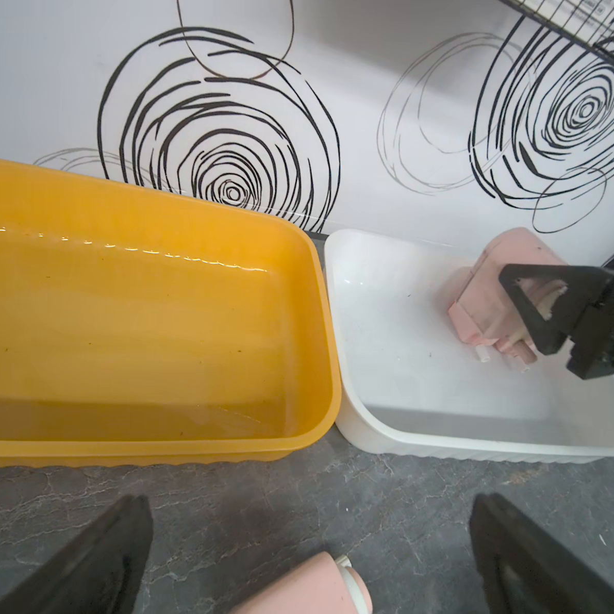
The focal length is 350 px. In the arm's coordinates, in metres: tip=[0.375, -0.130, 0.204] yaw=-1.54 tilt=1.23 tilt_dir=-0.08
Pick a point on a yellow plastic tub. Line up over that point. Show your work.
Yellow plastic tub: pixel (51, 316)
Going straight down, the gripper lands at: (216, 592)
Error right in the picture ≈ -0.179 m
Error up in the picture ≈ 0.180 m
Picture right, in the arm's axes = (cos(yaw), sin(yaw)) = (cos(-1.54), sin(-1.54)) = (0.031, -1.000)
Picture up, in the arm's axes = (-sin(yaw), cos(yaw)) = (1.000, 0.031)
Move = error right × picture right + error up × picture up = -0.179 × (0.031, -1.000) + 0.180 × (1.000, 0.031) = (0.174, 0.185) m
Target = tip + move = (0.375, -0.130) + (0.174, 0.185) = (0.549, 0.055) m
Distance to move = √(0.174² + 0.185²) = 0.254 m
Already lined up (within 0.02 m)? 0.254 ≥ 0.02, so no
